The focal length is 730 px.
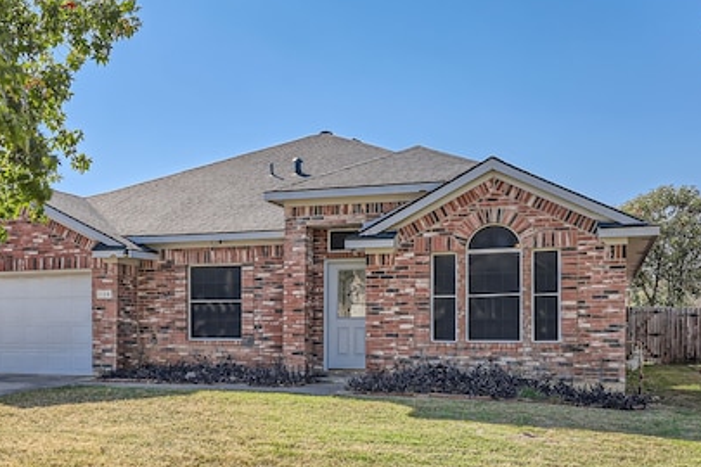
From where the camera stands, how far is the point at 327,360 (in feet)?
49.4

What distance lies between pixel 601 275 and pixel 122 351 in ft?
30.4

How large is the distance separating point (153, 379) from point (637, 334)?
55.1ft

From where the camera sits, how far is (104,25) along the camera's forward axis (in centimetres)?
788

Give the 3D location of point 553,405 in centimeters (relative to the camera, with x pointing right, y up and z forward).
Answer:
(290, -249, 1075)

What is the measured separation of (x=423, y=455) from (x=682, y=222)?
33.8 m

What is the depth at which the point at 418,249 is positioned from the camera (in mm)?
13131

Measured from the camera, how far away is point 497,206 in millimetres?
12811

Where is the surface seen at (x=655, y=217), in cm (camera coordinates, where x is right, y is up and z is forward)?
(1490, 76, 3758)

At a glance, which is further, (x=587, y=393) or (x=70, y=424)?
(x=587, y=393)

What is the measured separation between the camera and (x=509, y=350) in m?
12.6

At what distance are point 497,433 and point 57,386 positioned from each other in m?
8.06

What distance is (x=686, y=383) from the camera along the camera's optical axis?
1644 cm

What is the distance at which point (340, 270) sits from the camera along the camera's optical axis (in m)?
14.9

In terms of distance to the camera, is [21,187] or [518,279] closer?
[21,187]

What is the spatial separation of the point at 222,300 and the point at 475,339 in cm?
536

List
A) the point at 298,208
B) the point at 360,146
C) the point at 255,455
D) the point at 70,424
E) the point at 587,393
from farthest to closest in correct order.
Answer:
the point at 360,146 → the point at 298,208 → the point at 587,393 → the point at 70,424 → the point at 255,455

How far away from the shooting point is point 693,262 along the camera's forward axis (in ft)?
123

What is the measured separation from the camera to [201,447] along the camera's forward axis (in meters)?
7.39

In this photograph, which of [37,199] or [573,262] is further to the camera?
[573,262]

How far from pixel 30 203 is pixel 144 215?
918 cm

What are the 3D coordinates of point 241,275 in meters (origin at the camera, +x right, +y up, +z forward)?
(-2.27, -0.88, 14.99)

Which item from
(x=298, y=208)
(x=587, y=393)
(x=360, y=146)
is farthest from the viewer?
(x=360, y=146)
